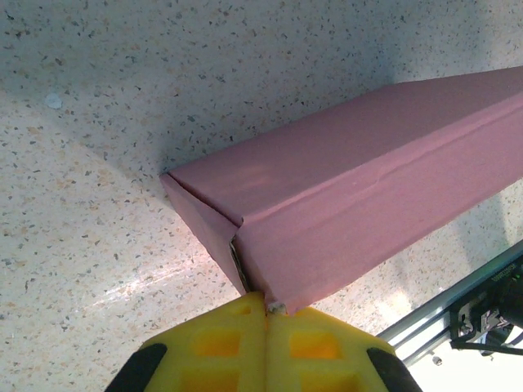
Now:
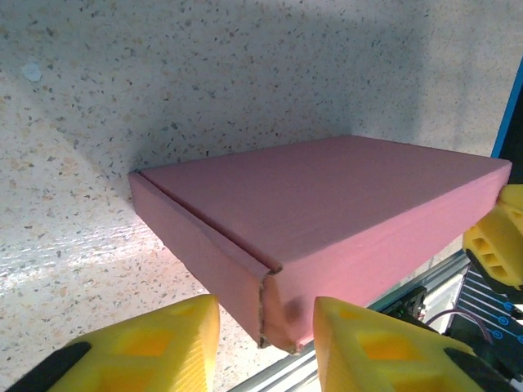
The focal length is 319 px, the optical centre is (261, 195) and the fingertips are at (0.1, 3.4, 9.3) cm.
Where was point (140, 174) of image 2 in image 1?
[166, 172]
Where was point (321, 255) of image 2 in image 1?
[295, 201]
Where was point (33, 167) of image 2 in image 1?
[75, 183]
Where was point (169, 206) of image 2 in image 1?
[179, 193]
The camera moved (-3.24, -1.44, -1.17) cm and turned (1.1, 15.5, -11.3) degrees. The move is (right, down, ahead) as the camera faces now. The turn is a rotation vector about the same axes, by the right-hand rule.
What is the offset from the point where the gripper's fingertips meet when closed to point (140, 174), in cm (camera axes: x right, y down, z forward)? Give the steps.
Match in image 1: (166, 172)
Lens distortion: small
Without the rotation = (166, 172) rotated by (-1.1, -15.5, 11.3) degrees = (69, 146)
Disparity in x = 69 - 140 = -71 px
Pixels from centre = 69 - 261 = -192 px
Depth = (focal length × move right - pixels from centre × move ahead) / disparity = (319 × (-3.24) - (-192) × (-1.17)) / (-71) = (-1033.56 - 224.64) / (-71) = -1258.2 / (-71) = 17.7 cm
Right of the camera = (x - centre x) × depth / focal length = (140 - 261) × 17.7 / 319 = -6.7 cm
Down from the camera = (y - centre y) × depth / focal length = (174 - 195) × 17.7 / 319 = -1.2 cm
Offset = (right, down, depth) - fingertips = (-6.7, -1.2, 17.7) - (0.1, 3.4, 9.3) = (-6.8, -4.6, 8.4) cm
Between the fingers? no
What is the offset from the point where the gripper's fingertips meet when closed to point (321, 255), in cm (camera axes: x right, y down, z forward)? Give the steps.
Match in image 1: (295, 201)
Lens distortion: small
Without the rotation = (295, 201) rotated by (-1.1, -15.5, 11.3) degrees = (206, 205)
Disparity in x = 206 - 321 = -115 px
Pixels from centre = 206 - 261 = -55 px
Depth = (focal length × move right - pixels from centre × move ahead) / disparity = (319 × (-3.24) - (-55) × (-1.17)) / (-115) = (-1033.56 - 64.35) / (-115) = -1097.91 / (-115) = 9.5 cm
Right of the camera = (x - centre x) × depth / focal length = (321 - 261) × 9.5 / 319 = 1.8 cm
Down from the camera = (y - centre y) × depth / focal length = (255 - 195) × 9.5 / 319 = 1.8 cm
Offset = (right, down, depth) - fingertips = (1.8, 1.8, 9.5) - (0.1, 3.4, 9.3) = (1.7, -1.6, 0.2) cm
Between the fingers? maybe
